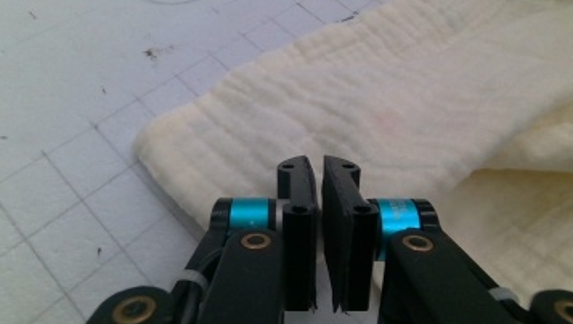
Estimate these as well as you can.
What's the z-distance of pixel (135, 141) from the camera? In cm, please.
It's about 13.2 cm away.
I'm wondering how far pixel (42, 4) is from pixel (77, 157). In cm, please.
It's about 8.8 cm.
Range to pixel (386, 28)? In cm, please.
Somewhere near 18.2 cm.
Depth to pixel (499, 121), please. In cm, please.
It's roughly 13.0 cm from the lens.
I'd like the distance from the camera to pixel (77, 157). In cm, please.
Approximately 12.6 cm.
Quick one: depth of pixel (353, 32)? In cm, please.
I'd estimate 17.7 cm.
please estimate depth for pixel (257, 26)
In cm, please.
17.3 cm, roughly.
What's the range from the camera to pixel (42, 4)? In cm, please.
It's about 16.1 cm away.
